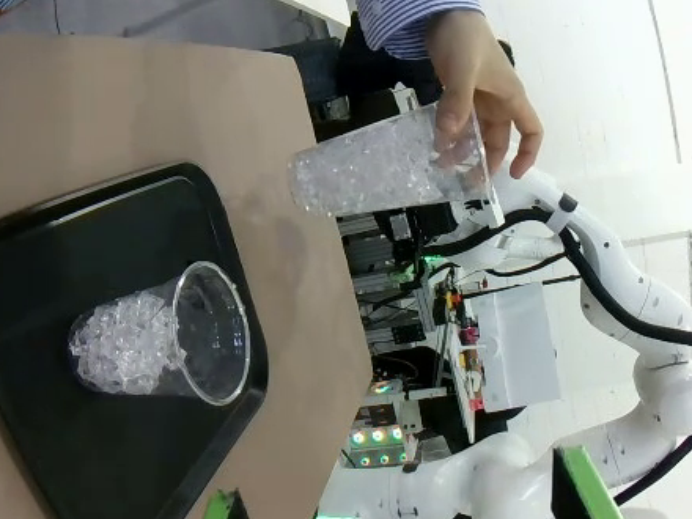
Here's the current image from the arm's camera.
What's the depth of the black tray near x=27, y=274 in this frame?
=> 34cm.
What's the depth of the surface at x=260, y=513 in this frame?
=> 57cm.
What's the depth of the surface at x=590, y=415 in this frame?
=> 388cm.
